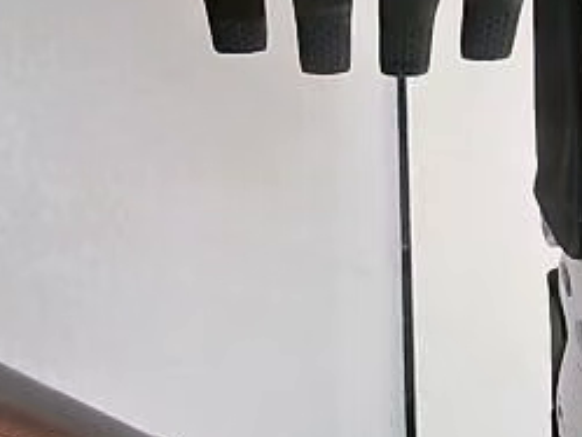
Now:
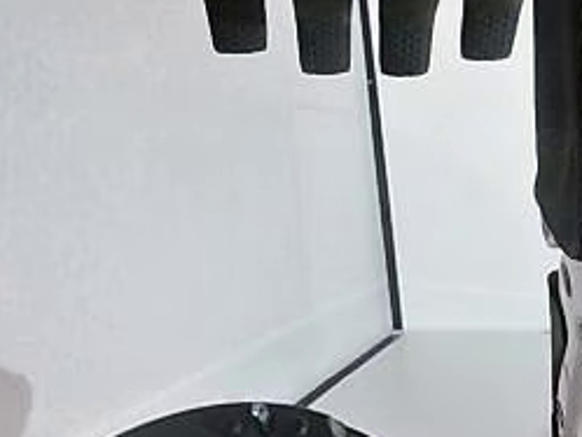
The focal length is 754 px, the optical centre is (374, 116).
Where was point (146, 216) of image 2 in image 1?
[202, 379]
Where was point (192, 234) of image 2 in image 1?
[240, 401]
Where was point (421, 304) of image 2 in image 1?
out of view
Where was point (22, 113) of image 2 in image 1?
[111, 268]
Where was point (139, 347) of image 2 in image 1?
out of view
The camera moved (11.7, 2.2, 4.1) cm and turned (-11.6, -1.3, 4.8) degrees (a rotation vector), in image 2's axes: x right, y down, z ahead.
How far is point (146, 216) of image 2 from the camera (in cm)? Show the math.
Same point in image 1: (202, 379)
Lens distortion: small
Corrected for the turn = (202, 379) rotated by (11.6, 1.3, -4.8) degrees = (243, 228)
Disparity in x = 243 - 146 = 97 px
Pixels from centre = 243 - 374 = -131 px
Depth = (focal length × move right - pixels from centre × move ahead) / disparity = (754 × 11.7 - (-131) × 4.1) / 97 = (8821.8 - (-537.1)) / 97 = 9358.9 / 97 = 96.5 cm
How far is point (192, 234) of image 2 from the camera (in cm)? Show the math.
Same point in image 1: (240, 401)
Lens distortion: small
Corrected for the turn = (240, 401) rotated by (11.6, 1.3, -4.8) degrees = (281, 245)
Disparity in x = 281 - 192 = 89 px
Pixels from centre = 281 - 374 = -93 px
Depth = (focal length × move right - pixels from centre × move ahead) / disparity = (754 × 11.7 - (-93) × 4.1) / 89 = (8821.8 - (-381.3)) / 89 = 9203.1 / 89 = 103.4 cm
